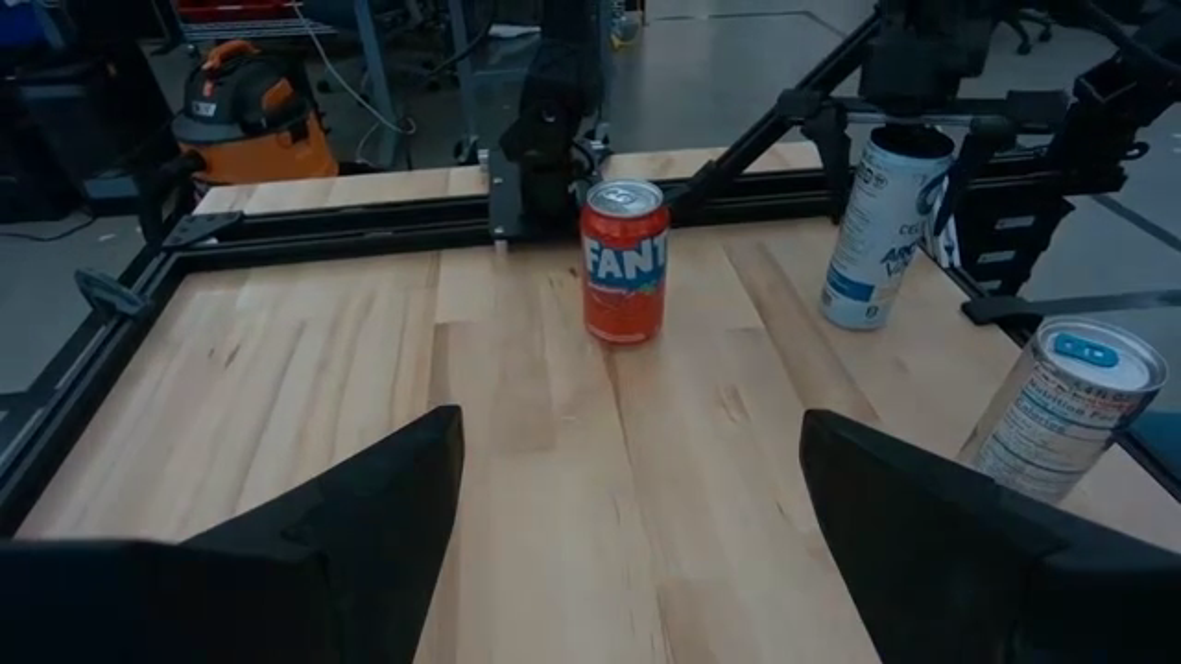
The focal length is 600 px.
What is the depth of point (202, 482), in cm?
39.7
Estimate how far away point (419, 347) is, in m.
0.495
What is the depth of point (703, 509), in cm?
37.5
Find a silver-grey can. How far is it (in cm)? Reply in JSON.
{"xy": [1084, 380], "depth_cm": 27.3}
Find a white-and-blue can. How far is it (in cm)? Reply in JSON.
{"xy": [905, 166], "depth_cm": 40.8}
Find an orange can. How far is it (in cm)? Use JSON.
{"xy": [624, 213], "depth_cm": 41.3}
